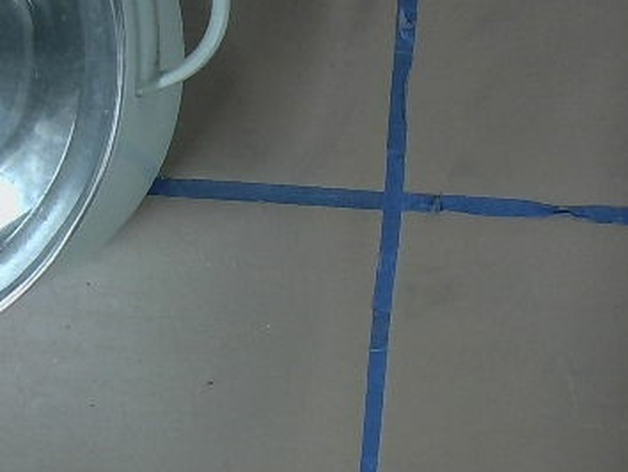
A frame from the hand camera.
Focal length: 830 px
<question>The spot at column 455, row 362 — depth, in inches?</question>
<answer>I'd estimate 18.0 in.</answer>
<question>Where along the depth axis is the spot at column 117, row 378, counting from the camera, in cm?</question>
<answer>Around 46.0 cm.</answer>
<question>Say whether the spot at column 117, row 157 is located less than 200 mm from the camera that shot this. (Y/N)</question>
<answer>N.</answer>
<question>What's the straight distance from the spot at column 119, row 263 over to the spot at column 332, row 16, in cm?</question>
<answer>approx 17.1 cm</answer>
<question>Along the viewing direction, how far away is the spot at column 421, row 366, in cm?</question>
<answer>Somewhere near 45.7 cm.</answer>
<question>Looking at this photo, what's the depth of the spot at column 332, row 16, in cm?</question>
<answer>Estimated at 42.2 cm.</answer>
